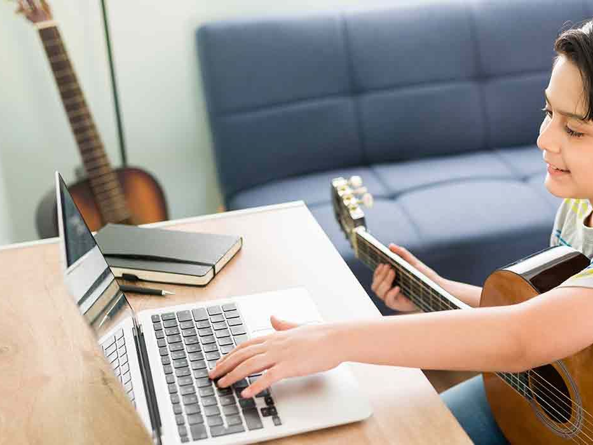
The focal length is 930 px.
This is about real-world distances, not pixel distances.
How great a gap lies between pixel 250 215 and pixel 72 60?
49.2 inches

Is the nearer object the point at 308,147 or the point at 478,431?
the point at 478,431

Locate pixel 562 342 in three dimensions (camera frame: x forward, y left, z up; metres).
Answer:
(1.05, -0.30, -0.14)

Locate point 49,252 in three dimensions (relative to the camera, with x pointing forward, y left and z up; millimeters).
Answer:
(1451, 387, -47)

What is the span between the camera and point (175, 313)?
1.21 meters

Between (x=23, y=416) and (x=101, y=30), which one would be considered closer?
(x=23, y=416)

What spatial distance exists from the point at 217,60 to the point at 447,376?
1.04 meters

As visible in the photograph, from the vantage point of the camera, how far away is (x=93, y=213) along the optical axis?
2.42 metres

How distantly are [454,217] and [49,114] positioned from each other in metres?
1.20

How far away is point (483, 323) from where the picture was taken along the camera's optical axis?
1.05 meters

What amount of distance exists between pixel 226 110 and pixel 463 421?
54.1 inches

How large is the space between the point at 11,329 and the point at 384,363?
0.51 m

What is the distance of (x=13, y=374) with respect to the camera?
3.64ft

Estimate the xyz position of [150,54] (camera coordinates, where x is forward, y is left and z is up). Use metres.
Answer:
(2.68, 0.42, 0.48)

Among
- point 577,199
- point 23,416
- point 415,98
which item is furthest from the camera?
point 415,98

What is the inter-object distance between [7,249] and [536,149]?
168 cm

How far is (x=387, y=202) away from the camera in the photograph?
7.79ft

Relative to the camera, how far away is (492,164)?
2578 millimetres

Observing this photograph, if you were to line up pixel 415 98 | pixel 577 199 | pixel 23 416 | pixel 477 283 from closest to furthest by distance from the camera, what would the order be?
pixel 23 416 → pixel 577 199 → pixel 477 283 → pixel 415 98

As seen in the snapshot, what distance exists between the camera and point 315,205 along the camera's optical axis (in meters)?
2.36

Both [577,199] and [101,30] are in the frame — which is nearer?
[577,199]

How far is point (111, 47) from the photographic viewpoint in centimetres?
258

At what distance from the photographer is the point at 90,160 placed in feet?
7.93
